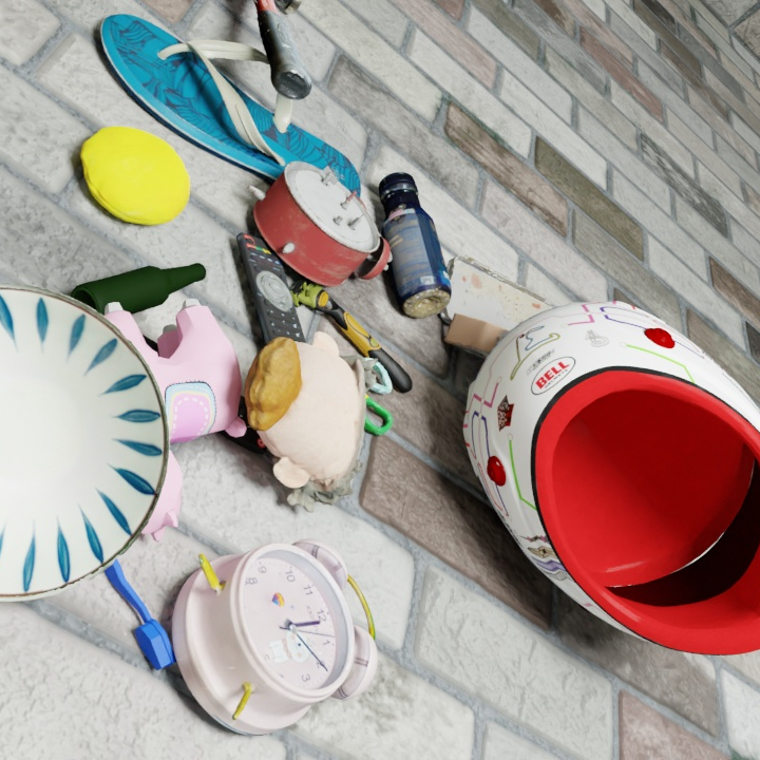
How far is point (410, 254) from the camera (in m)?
0.951
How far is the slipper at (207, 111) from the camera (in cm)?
91.4
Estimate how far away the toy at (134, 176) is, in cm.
78.5
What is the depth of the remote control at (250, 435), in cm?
73.1
